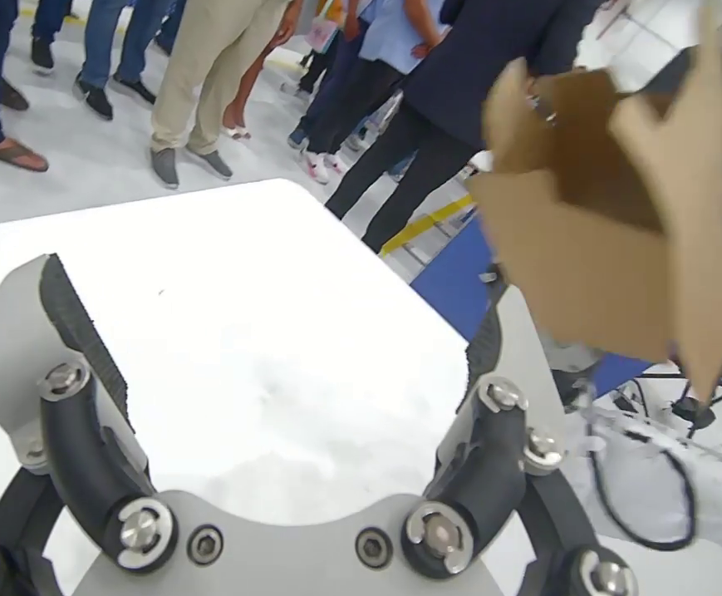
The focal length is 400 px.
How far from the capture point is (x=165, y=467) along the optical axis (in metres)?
0.317

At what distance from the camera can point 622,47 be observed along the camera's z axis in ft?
19.865

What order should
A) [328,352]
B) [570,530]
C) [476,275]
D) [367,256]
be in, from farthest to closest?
[476,275] > [367,256] > [328,352] > [570,530]

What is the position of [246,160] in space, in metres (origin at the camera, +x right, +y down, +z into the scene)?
(-0.661, -0.809, 2.215)

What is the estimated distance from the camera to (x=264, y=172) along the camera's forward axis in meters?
2.251

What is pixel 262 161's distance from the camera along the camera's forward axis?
232.3 cm

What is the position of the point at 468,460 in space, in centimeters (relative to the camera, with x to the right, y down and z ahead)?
(2.0, 3.0, 8.1)

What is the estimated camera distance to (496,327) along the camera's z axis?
11.3 centimetres

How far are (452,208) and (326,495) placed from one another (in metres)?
3.473

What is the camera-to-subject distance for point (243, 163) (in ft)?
7.139

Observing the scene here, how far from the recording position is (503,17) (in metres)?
1.329

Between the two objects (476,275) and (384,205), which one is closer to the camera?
(476,275)

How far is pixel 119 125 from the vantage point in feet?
5.614

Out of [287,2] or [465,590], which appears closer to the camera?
[465,590]

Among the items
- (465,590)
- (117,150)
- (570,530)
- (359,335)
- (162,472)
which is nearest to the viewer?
(465,590)

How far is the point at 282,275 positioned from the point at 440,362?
0.286 m

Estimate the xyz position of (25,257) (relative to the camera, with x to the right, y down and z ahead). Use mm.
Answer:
(-339, -39, 344)

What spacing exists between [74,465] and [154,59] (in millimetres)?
3084

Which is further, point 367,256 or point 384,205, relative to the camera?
point 384,205

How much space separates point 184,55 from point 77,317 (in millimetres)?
1736

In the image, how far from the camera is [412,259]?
8.493 feet

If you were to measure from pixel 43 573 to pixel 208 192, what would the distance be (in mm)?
608

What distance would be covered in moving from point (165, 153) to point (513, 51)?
1421 mm
